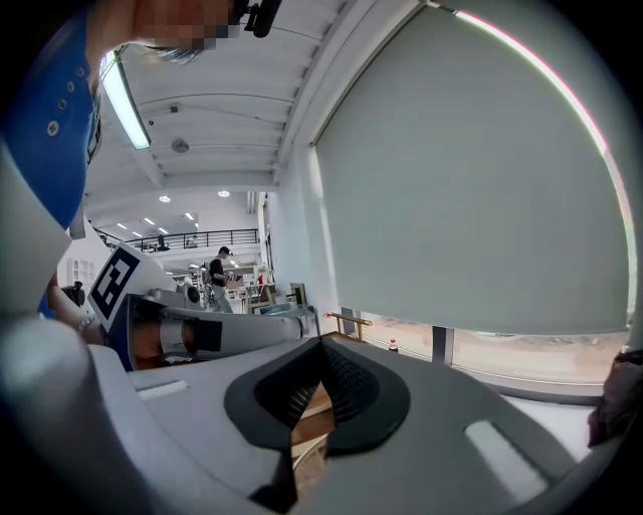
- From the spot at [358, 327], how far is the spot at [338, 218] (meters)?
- 0.874 meters
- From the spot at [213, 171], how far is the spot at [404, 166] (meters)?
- 2.722 meters
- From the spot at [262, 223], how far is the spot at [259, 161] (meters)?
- 1.688 meters
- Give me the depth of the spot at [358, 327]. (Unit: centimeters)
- 80.0 centimeters, roughly.
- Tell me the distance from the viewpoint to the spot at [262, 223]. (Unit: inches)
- It's roughly 139.9 inches from the lens.
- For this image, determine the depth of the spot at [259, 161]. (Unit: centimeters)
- The spot at [259, 161] sits about 207.3 centimeters away.
